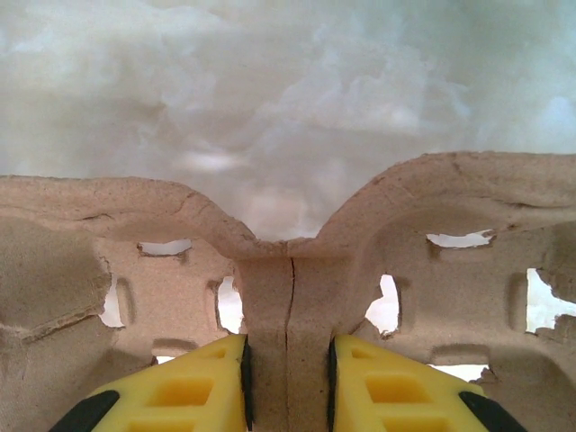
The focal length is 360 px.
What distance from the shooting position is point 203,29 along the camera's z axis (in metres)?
0.163

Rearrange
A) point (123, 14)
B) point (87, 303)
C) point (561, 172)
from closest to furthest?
point (561, 172) < point (87, 303) < point (123, 14)

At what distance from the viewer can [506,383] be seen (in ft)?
0.393

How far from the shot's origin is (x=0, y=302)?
0.110 m

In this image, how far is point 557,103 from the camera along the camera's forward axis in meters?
0.169

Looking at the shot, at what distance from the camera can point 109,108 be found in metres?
0.166

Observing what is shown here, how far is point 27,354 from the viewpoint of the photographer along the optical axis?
0.117 meters

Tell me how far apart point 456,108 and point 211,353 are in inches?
6.17

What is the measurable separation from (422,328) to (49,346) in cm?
12.9

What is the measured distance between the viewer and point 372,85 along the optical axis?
16.7 centimetres

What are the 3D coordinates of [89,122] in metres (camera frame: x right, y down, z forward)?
(-0.095, -0.046, 0.167)

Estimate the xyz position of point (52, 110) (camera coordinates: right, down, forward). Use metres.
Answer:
(-0.112, -0.052, 0.166)

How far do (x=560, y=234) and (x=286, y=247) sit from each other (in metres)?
0.087

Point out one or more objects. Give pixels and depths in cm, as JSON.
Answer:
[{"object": "brown cardboard cup carrier", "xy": [288, 271], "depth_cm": 8.4}]

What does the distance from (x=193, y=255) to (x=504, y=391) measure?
11.7 cm

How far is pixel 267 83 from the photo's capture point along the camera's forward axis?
0.166m

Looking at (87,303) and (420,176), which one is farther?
(87,303)

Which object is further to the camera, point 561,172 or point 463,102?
point 463,102
